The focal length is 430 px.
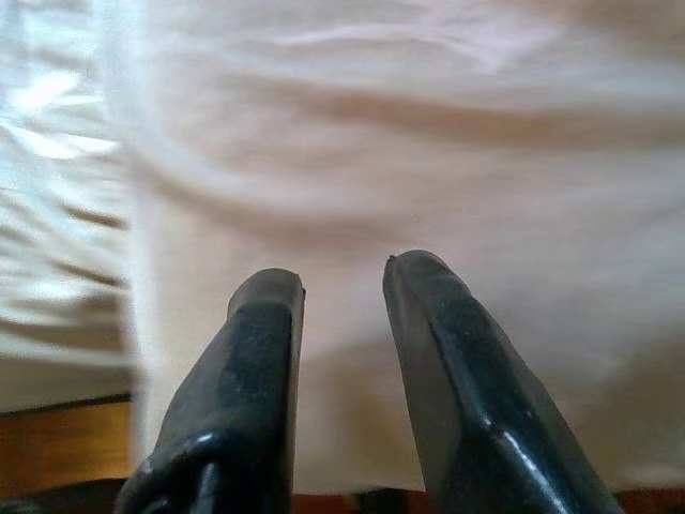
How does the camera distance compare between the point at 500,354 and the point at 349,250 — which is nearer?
the point at 500,354

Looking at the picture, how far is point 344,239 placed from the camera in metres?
0.13

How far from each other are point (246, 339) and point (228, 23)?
0.11 metres

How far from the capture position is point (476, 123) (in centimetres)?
12.0

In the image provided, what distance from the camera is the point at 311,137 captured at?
0.421 feet

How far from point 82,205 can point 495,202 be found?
260mm

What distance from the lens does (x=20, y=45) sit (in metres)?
0.30

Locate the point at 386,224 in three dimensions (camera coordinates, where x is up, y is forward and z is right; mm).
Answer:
(9, 124, 13)

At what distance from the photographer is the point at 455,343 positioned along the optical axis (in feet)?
0.21

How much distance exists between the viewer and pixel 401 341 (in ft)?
0.29

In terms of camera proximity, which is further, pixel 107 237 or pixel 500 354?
pixel 107 237

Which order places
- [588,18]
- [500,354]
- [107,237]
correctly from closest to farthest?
[500,354] < [588,18] < [107,237]

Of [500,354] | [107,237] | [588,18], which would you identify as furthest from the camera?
[107,237]

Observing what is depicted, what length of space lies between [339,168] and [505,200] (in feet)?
0.16

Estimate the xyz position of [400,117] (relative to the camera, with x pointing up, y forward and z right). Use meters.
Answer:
(0.039, 0.123, 0.017)

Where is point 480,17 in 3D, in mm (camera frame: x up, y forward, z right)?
(67, 120, 39)

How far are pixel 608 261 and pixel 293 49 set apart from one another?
108 millimetres

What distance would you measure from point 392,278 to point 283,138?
0.192 feet

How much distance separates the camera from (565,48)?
0.385ft

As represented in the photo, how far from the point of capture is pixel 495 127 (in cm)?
12.0

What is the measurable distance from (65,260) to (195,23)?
0.659 feet

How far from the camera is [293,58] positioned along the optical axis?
12.6 cm

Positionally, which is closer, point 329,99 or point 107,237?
point 329,99
